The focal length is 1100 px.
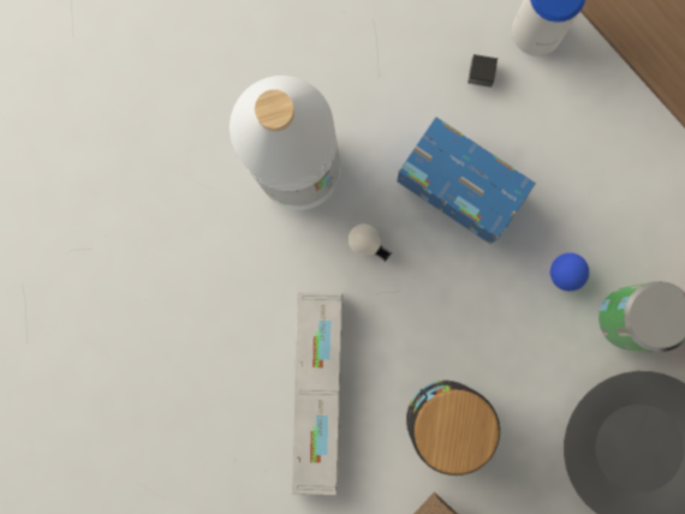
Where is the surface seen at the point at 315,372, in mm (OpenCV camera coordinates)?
(-27, 117, 1109)

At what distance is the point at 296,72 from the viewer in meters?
1.170

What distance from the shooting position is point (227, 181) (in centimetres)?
116.4

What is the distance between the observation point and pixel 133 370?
1.152 m

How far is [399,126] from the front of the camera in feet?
3.817

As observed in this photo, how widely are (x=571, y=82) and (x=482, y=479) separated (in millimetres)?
425

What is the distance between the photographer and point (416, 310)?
45.26 inches

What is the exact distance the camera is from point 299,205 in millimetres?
1123

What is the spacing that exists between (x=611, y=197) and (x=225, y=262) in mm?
408

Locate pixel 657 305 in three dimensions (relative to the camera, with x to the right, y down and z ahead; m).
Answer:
(0.292, 0.045, 1.023)

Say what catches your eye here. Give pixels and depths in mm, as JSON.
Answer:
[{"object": "block", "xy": [482, 70], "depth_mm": 1139}, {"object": "plate", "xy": [643, 449], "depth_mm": 1130}, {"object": "ball", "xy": [570, 272], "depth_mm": 1109}]

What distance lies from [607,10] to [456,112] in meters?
0.191

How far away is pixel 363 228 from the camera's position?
44.44 inches

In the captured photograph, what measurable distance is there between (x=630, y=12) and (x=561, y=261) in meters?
0.276

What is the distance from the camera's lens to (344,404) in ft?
3.756
